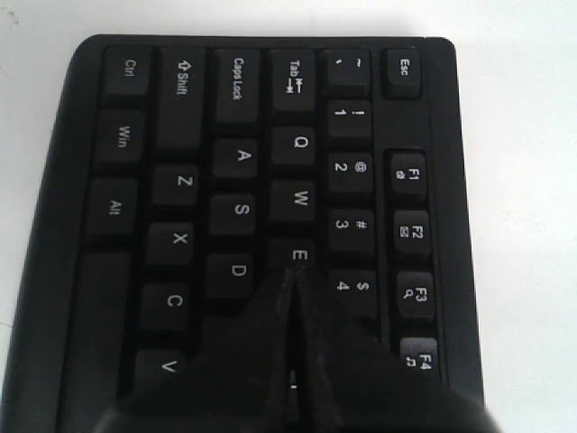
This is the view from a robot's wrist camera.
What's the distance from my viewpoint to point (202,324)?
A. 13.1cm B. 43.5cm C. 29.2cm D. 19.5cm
A. 13.1cm
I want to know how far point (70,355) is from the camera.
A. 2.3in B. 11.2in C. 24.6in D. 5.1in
D. 5.1in
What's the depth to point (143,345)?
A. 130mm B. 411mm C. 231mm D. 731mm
A. 130mm
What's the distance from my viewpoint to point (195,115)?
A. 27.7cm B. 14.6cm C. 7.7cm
B. 14.6cm
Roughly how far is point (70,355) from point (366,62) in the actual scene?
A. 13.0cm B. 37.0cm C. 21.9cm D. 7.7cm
A. 13.0cm
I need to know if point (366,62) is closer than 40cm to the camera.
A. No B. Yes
B. Yes
